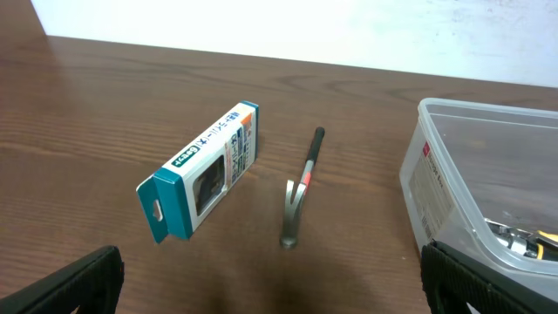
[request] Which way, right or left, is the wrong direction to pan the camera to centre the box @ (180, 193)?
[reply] right
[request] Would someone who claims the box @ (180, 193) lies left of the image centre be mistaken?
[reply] no
